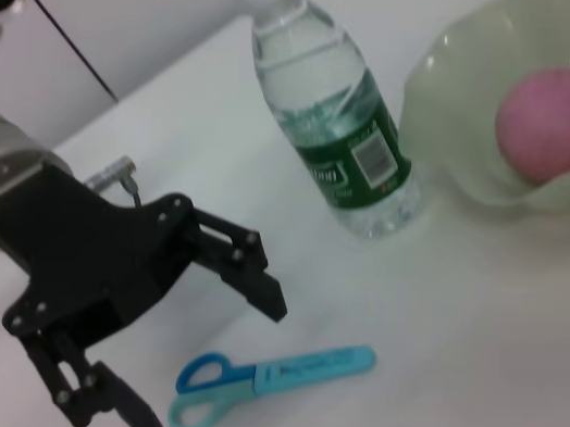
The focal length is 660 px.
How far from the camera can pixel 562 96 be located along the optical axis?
0.334m

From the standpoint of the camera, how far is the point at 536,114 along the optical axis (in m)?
0.337

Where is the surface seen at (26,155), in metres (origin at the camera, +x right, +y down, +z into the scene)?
(-0.129, -0.029, 0.333)

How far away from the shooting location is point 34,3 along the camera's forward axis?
0.711 metres

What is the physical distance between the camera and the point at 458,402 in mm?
304

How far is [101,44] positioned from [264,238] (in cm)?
41.5

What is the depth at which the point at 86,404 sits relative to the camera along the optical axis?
0.848ft

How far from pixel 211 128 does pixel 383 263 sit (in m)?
0.282

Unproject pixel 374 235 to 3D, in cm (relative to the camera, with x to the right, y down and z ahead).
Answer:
(5.6, 1.3, 40.7)

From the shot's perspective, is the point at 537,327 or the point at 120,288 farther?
the point at 537,327

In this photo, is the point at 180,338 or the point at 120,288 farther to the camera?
the point at 180,338

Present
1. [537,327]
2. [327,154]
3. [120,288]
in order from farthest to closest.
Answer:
[327,154] > [537,327] > [120,288]

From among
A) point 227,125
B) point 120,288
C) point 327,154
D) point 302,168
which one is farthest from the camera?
point 227,125

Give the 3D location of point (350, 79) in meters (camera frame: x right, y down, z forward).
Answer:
(0.035, -0.071, 0.346)

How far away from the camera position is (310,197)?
0.468 m

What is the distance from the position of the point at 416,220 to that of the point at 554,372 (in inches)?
5.23

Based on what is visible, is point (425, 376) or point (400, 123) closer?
point (425, 376)

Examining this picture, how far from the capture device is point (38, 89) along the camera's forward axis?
0.751 metres

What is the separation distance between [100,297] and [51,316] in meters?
0.020

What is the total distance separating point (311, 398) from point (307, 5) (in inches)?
7.96

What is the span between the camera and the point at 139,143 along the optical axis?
0.661 meters

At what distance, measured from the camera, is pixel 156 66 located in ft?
2.612

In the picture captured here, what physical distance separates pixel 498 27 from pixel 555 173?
13.0 centimetres
